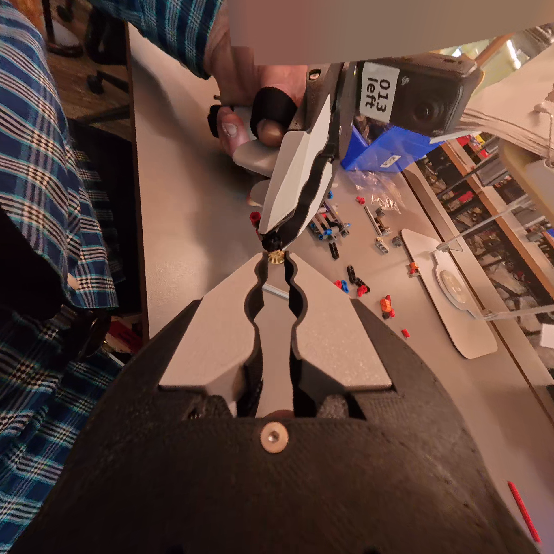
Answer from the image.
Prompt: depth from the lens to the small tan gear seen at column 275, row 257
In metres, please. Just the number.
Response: 0.153

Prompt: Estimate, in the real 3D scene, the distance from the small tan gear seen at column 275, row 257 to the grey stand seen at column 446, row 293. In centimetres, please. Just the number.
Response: 36.0

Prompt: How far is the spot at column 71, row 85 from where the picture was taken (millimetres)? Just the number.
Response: 1111

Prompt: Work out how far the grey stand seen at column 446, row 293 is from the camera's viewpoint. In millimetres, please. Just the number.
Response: 379

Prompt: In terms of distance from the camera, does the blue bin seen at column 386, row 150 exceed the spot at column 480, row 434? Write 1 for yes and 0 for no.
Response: 1

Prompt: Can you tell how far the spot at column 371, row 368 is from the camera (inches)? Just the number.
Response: 2.7

